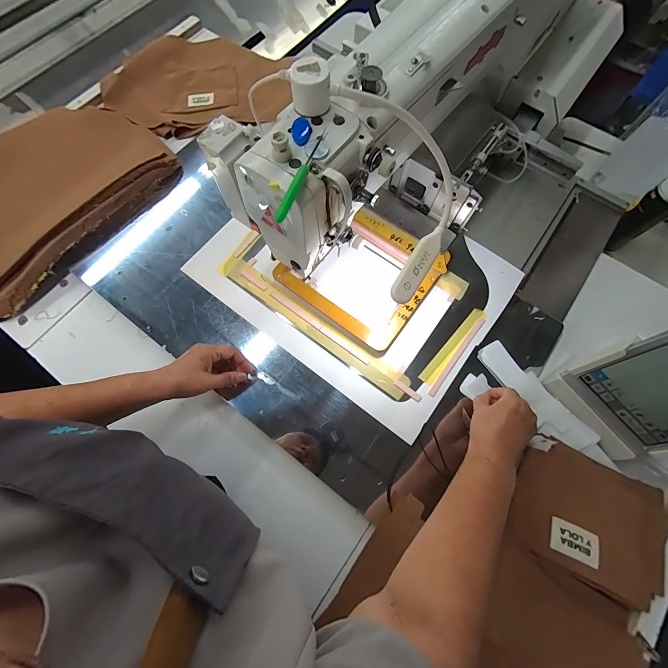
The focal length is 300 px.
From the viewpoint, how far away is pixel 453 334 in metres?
0.522

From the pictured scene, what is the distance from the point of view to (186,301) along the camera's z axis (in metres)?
0.533

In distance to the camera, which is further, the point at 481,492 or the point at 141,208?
the point at 141,208

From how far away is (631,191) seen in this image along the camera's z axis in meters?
0.691

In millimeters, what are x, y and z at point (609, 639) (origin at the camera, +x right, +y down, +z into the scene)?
(373, 414, 410)

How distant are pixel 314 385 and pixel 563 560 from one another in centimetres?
42.3

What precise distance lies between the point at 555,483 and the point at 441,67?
59.3 centimetres

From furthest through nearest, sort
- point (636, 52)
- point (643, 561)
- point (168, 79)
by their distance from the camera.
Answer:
point (636, 52), point (168, 79), point (643, 561)

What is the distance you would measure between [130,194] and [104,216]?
0.061m

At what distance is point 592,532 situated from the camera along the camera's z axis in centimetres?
42.7

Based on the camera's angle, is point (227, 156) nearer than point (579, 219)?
Yes

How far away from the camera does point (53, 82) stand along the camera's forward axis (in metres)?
0.792

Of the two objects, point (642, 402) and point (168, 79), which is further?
point (168, 79)

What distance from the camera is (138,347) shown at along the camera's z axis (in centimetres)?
58.5

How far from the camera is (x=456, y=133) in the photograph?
0.551 meters

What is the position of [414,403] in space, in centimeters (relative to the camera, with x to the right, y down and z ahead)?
(13.0, 11.3, 49.1)

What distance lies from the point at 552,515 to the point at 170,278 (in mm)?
722

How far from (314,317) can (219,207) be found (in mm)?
305

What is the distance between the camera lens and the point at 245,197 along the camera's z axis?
1.232 feet

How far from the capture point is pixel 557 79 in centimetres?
56.7

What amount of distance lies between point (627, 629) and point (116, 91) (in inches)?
51.98

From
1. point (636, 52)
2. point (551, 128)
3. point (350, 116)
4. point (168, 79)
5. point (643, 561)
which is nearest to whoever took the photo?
point (350, 116)

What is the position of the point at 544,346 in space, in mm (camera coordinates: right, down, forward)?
(361, 22, 519)
